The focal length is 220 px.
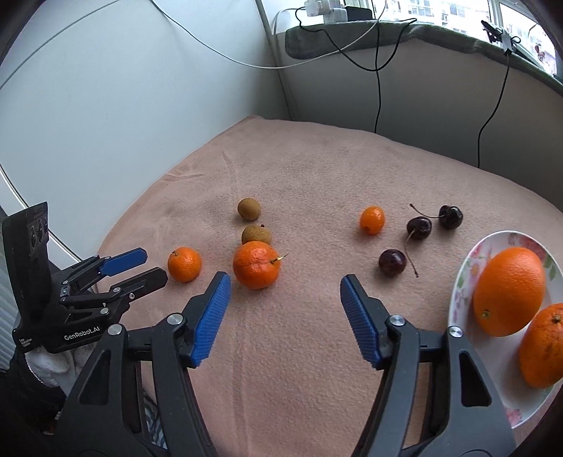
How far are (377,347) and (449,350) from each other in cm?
3.0

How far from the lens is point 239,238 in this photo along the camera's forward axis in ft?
0.768

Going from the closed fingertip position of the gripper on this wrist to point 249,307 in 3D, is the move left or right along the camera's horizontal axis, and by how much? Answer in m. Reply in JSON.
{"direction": "left", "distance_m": 0.031}

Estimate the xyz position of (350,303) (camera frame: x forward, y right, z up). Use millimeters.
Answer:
(98, 33, -40)

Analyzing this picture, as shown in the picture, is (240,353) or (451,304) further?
(240,353)

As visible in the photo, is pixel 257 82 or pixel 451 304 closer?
pixel 451 304

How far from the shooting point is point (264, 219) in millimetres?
247

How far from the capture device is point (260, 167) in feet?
1.038

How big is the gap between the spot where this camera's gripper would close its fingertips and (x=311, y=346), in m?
0.063

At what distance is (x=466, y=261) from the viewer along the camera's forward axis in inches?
4.77

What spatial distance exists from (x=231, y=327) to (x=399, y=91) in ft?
1.546

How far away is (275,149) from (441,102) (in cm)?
33.3

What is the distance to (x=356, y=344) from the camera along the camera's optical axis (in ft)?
0.450

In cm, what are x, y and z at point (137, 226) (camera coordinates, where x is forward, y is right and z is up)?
(29.7, -24.1, -0.8)

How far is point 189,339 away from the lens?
2.61 inches

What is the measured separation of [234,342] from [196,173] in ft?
0.962

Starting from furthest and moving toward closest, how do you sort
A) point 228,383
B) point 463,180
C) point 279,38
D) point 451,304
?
point 279,38 → point 463,180 → point 228,383 → point 451,304

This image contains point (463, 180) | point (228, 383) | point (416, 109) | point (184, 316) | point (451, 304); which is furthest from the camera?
point (416, 109)

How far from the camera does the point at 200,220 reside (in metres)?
0.271

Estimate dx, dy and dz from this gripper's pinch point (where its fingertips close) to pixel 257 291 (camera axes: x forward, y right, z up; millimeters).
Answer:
(58, -25, -26)

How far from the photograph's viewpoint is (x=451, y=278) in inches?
5.73

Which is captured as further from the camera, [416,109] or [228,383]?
[416,109]

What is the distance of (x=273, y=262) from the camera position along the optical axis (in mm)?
177

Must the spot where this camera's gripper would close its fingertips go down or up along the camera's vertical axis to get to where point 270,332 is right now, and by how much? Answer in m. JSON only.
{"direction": "down", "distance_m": 0.052}

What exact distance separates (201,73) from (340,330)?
18.61 inches

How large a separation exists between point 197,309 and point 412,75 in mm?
465

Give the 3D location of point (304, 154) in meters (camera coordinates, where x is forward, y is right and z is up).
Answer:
(0.313, 0.031, 0.102)
